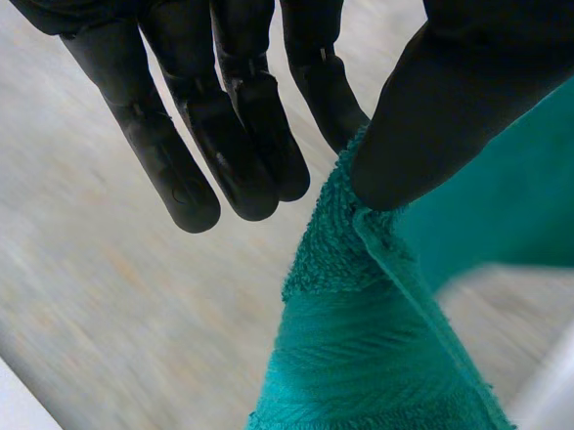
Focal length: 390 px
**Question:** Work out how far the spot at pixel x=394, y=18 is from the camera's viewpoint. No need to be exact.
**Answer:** Roughly 715 mm

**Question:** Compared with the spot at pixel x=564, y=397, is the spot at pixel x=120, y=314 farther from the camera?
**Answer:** Yes

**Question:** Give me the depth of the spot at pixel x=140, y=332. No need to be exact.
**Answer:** Roughly 599 mm

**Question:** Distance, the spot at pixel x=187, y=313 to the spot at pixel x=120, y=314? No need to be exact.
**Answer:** Roughly 105 mm

